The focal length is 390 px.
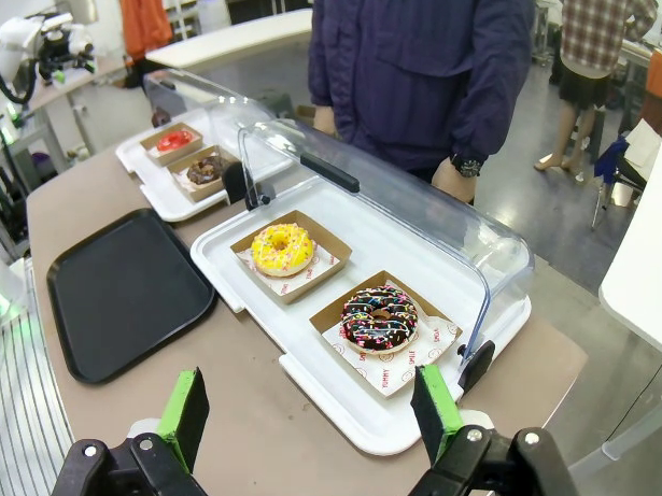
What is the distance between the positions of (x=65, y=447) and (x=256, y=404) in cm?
41.4

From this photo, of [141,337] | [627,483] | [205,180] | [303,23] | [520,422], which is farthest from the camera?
[303,23]

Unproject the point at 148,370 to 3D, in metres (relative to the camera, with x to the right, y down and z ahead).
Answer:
(-0.246, 0.164, 0.465)

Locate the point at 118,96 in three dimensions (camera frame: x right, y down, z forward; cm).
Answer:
(-183.5, -131.8, 284.4)

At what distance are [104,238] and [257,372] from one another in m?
0.452

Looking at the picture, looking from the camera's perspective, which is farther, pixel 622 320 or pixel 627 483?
pixel 627 483

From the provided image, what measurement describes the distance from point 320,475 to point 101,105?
3393 mm

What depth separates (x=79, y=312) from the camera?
545mm

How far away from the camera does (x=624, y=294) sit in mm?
491

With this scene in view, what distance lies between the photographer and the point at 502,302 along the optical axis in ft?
1.198

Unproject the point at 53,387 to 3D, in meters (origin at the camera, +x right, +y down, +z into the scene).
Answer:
(-0.541, 0.269, 0.584)

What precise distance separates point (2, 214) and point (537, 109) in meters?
4.417

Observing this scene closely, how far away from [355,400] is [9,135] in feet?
6.563

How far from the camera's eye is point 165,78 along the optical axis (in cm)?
81.9

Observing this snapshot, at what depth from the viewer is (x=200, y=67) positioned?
4.980ft

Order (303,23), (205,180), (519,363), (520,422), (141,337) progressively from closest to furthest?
(520,422), (519,363), (141,337), (205,180), (303,23)

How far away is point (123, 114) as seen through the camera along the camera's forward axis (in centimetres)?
290.2

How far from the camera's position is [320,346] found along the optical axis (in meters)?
0.476

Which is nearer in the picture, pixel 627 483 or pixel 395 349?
pixel 395 349

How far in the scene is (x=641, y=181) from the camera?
4.994ft

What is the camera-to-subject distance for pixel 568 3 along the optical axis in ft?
4.842

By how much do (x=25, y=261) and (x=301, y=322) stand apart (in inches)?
35.59

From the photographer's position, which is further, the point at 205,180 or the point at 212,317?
the point at 205,180
